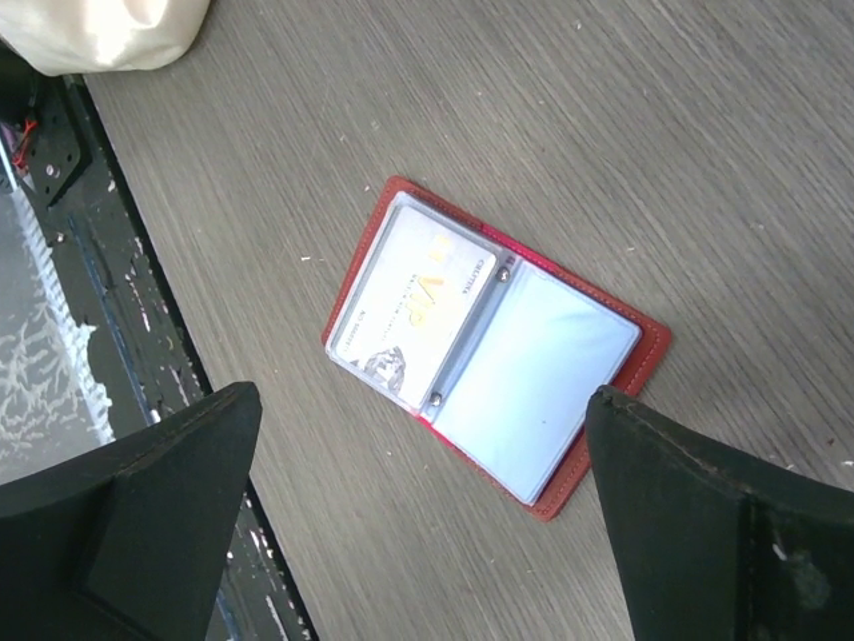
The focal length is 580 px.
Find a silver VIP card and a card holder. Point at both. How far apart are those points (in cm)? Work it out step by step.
Silver VIP card: pixel (422, 279), depth ~ 27.9 cm
Card holder: pixel (551, 339), depth ~ 25.6 cm
Gap across the image ~ 6.4 cm
Depth gap = 27.9 - 25.6 = 2.3 cm
Distance = sqrt(gap across the image**2 + depth gap**2) = sqrt(6.4**2 + 2.3**2) = 6.8 cm
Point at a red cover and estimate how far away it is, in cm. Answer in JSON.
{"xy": [654, 341], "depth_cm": 23.9}
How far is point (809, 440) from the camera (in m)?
0.215
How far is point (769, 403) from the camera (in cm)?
22.1
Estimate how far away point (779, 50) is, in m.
0.217
